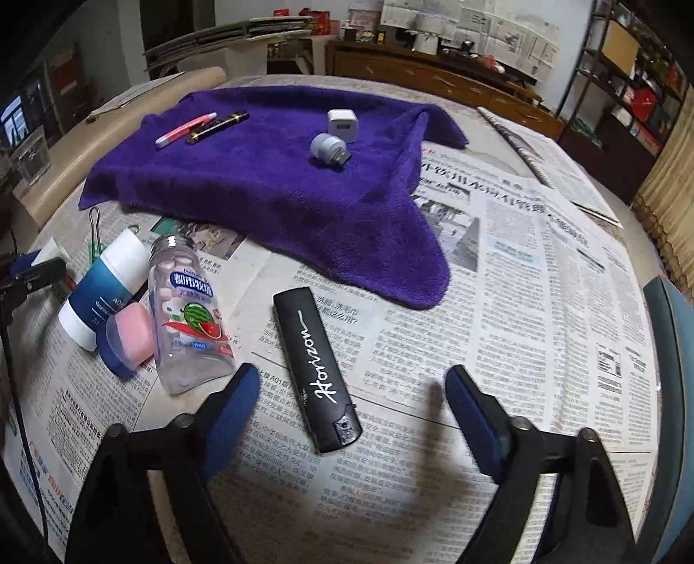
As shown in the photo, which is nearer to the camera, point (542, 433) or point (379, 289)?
point (542, 433)

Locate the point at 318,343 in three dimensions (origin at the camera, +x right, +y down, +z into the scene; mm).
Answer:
(-15, 21, 119)

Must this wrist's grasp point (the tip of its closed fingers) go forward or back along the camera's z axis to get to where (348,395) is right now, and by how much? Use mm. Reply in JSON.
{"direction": "back", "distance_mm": 19}

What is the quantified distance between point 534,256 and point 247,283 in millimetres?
207

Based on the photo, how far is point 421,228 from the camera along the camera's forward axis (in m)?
0.140

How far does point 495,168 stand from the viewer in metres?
0.244

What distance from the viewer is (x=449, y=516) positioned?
0.287 feet

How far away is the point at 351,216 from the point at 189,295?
0.087 metres

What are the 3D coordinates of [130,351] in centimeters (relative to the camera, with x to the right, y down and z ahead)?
(-11.4, 2.8, 10.1)

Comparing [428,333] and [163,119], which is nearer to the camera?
[428,333]

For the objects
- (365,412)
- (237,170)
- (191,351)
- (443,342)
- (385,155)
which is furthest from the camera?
(385,155)

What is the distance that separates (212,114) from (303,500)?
396 millimetres

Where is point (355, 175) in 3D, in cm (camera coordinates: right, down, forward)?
(0.2, -9.4, 19.5)

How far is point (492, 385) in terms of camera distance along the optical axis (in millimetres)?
124

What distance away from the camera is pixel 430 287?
5.77 inches

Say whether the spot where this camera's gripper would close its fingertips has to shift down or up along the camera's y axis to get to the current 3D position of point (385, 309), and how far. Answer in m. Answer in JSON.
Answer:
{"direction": "up", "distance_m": 0.029}

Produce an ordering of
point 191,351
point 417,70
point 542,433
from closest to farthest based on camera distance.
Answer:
point 542,433
point 191,351
point 417,70

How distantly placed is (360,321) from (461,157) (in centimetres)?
22.6

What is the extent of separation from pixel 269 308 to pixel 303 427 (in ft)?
0.209

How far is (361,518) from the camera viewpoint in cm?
8.8

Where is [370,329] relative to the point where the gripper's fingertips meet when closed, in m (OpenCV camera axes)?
(0.008, -0.019, 0.007)

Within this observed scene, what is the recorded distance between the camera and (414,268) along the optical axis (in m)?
0.145

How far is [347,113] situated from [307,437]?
259mm

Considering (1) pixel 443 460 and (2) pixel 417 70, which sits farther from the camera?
(2) pixel 417 70

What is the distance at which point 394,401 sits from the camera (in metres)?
0.118

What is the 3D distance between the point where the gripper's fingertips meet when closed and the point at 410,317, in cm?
4.1

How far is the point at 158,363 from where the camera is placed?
8.8cm
